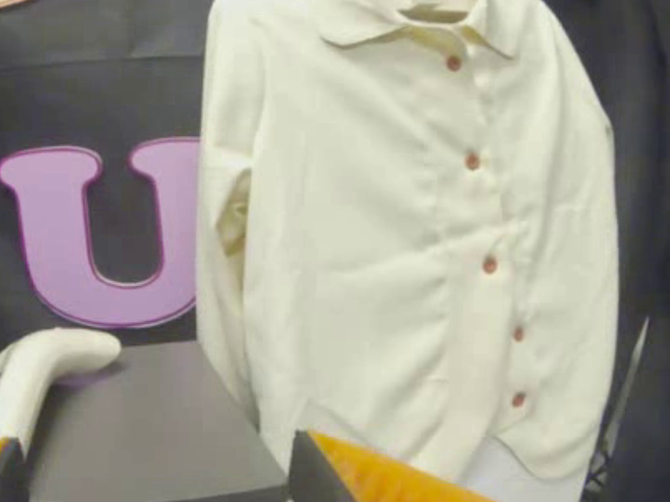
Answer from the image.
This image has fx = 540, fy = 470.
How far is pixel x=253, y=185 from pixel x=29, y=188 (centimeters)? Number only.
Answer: 44.8
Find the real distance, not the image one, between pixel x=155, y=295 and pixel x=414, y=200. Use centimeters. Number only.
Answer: 45.7
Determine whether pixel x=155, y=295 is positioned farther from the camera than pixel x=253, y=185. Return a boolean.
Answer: True
